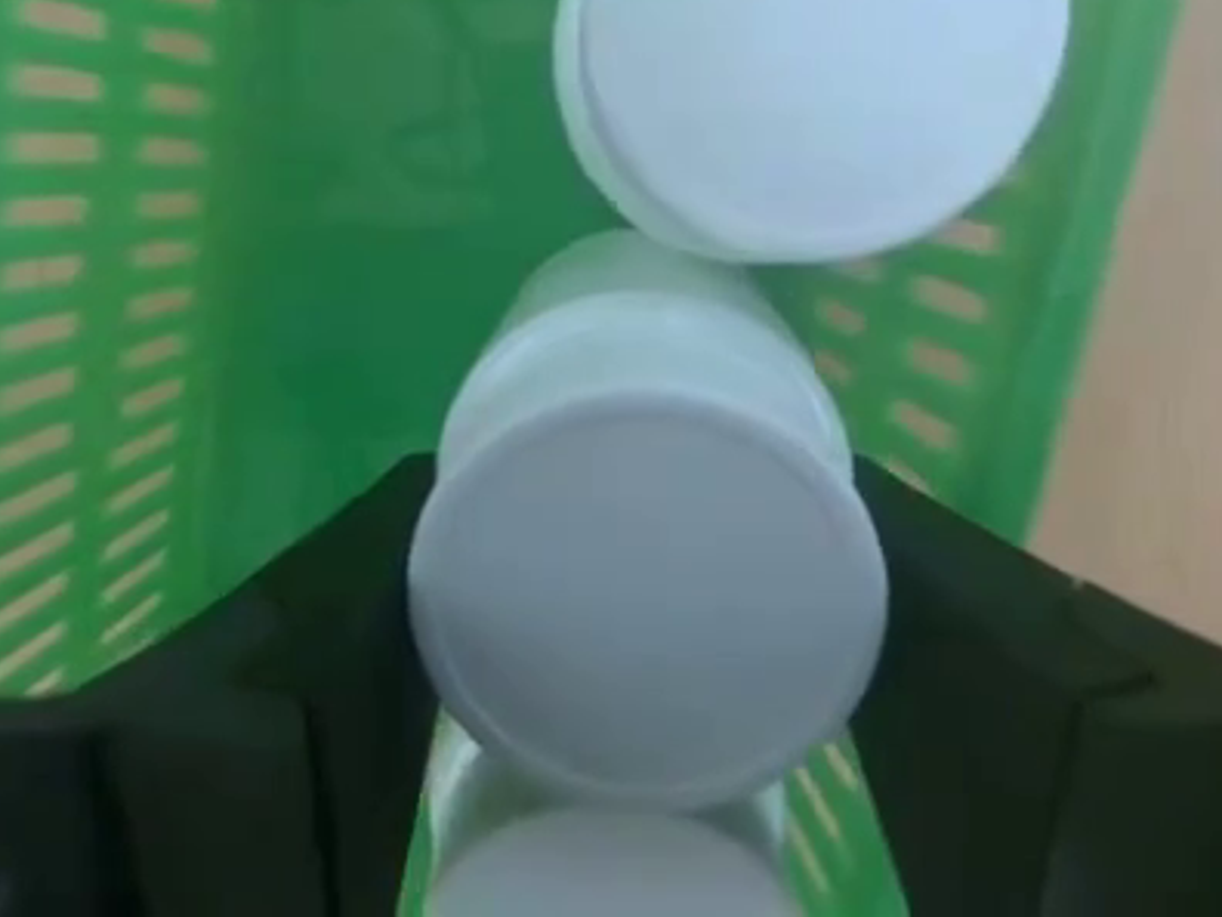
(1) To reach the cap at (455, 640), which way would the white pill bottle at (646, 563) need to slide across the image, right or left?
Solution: left
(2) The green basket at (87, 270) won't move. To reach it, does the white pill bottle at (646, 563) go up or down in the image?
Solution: up
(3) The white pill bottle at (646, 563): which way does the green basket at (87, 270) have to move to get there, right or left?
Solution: right
